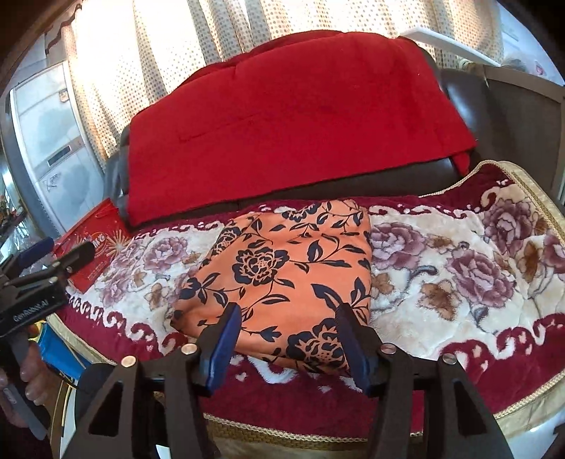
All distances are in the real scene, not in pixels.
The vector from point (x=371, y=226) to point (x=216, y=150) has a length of 49.3 cm.
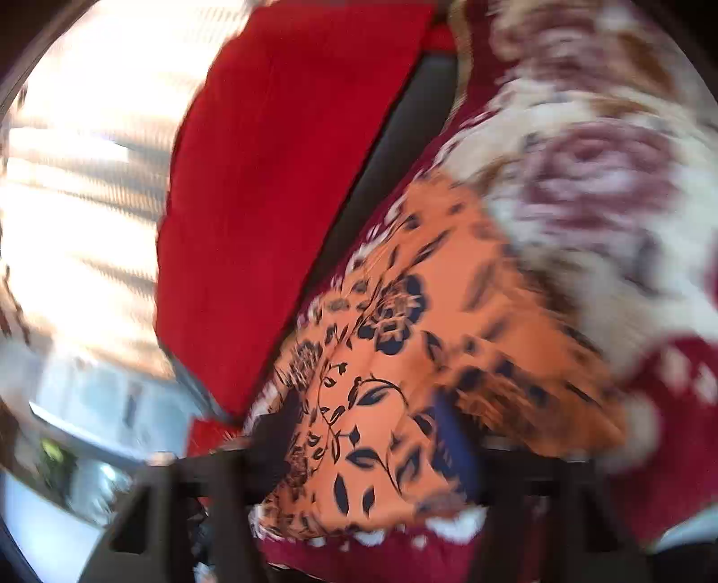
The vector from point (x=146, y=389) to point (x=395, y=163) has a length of 171.9 cm.
